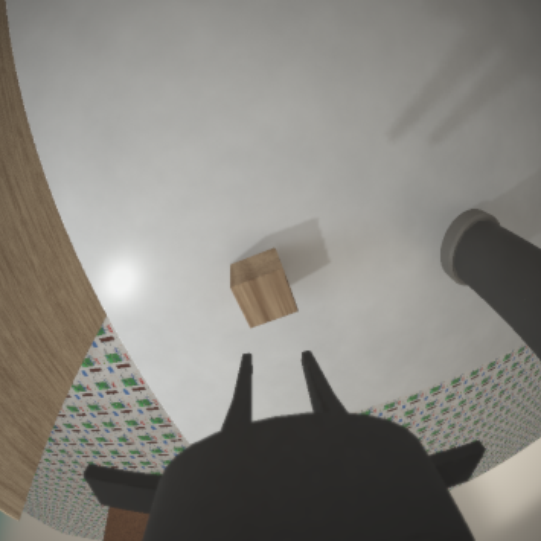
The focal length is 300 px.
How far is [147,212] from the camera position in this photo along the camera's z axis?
24.7cm

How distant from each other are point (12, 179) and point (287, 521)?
795mm

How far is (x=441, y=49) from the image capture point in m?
0.204

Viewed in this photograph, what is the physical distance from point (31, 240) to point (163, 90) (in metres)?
0.591

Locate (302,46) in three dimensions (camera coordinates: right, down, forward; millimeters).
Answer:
(29, -184, 200)

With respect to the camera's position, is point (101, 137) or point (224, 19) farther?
point (101, 137)

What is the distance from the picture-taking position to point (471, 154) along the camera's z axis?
25.6 cm

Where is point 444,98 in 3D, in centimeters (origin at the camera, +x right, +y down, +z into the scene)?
(17.1, -16.8, 22.7)

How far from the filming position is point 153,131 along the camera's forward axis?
0.713 ft

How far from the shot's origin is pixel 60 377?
21.46 inches

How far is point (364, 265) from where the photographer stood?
29.9 cm

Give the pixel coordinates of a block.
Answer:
(262, 288)

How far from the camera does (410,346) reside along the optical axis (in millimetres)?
365

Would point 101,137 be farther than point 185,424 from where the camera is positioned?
No

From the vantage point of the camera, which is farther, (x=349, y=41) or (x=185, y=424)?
(x=185, y=424)

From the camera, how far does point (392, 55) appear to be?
20.7 cm

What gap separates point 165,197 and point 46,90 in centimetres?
15.6

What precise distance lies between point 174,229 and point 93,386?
1.381 meters
